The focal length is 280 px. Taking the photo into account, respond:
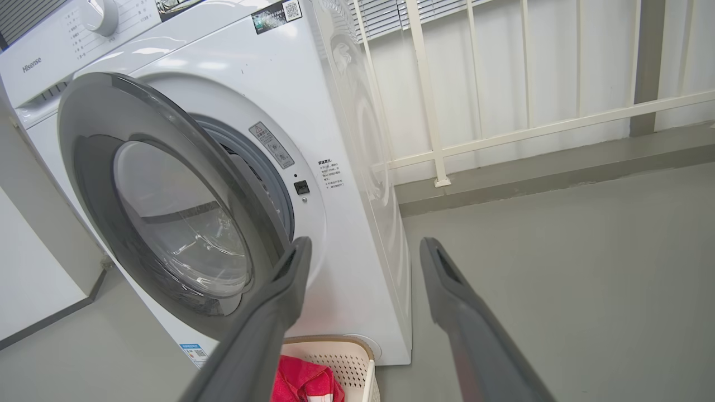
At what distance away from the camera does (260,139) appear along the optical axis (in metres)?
0.443

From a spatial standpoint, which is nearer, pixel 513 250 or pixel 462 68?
pixel 513 250

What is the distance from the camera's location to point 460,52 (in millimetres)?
1126

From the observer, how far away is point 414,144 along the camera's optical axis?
4.251 feet

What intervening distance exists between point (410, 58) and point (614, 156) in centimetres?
91.2

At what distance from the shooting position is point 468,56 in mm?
1128

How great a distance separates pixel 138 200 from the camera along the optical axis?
0.527m

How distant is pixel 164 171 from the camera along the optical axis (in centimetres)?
48.3

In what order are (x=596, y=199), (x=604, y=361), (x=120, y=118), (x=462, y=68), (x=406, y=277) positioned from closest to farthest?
1. (x=120, y=118)
2. (x=604, y=361)
3. (x=406, y=277)
4. (x=596, y=199)
5. (x=462, y=68)

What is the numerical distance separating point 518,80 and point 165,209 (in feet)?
4.337

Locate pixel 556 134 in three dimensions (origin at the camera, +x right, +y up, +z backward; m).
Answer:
(0.924, 0.296, -1.214)

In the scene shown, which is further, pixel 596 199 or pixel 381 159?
pixel 596 199

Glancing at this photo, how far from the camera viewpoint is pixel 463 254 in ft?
3.009

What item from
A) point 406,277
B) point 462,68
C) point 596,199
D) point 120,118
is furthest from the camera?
point 462,68

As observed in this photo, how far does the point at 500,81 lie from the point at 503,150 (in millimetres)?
316

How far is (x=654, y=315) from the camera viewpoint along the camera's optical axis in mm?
535

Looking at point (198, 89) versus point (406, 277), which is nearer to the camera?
point (198, 89)

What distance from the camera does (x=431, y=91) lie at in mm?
1126

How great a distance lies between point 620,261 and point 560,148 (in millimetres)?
718

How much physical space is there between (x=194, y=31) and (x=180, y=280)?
465mm

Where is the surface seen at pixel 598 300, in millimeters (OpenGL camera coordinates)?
(569, -233, -610)

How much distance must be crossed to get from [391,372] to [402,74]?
110.5 cm

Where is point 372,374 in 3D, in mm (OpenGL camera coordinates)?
(34, -298, -463)
